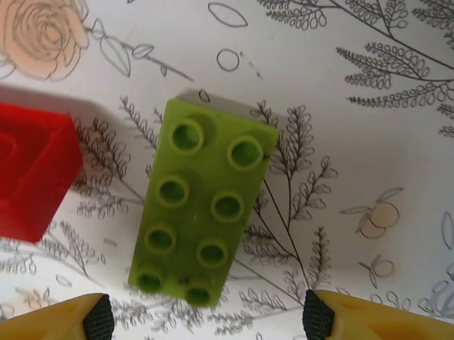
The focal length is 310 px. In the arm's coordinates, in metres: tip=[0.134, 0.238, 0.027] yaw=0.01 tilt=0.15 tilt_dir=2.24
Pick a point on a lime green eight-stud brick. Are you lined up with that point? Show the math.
Lime green eight-stud brick: at (203, 212)
Going straight down, the gripper lands at: (209, 294)
Error right in the image ≈ -0.002 m
Error up in the image ≈ 0.028 m
Image right, in the arm's axes = (cos(yaw), sin(yaw)) = (cos(0.01), sin(0.01)) = (1.000, 0.010)
Image up, in the arm's axes = (-sin(yaw), cos(yaw)) = (-0.010, 1.000)
Move = error right * image right + error up * image up = -0.002 * (1.000, 0.010) + 0.028 * (-0.010, 1.000) = (-0.002, 0.028) m
Target = tip + move = (0.134, 0.238) + (-0.002, 0.028) = (0.132, 0.266) m
Distance to move = sqrt((-0.002)^2 + 0.028^2) = 0.028 m
Lined up (within 0.02 m)? 0.028 >= 0.02, so no
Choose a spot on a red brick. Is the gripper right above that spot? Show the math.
Red brick: at (5, 187)
Going straight down, the gripper lands at: (209, 294)
Error right in the image ≈ -0.045 m
Error up in the image ≈ 0.042 m
Image right, in the arm's axes = (cos(yaw), sin(yaw)) = (cos(0.01), sin(0.01)) = (1.000, 0.010)
Image up, in the arm's axes = (-sin(yaw), cos(yaw)) = (-0.010, 1.000)
Move = error right * image right + error up * image up = -0.045 * (1.000, 0.010) + 0.042 * (-0.010, 1.000) = (-0.045, 0.042) m
Target = tip + move = (0.134, 0.238) + (-0.045, 0.042) = (0.089, 0.280) m
Distance to move = sqrt((-0.045)^2 + 0.042^2) = 0.062 m
Lined up (within 0.02 m)? 0.062 >= 0.02, so no
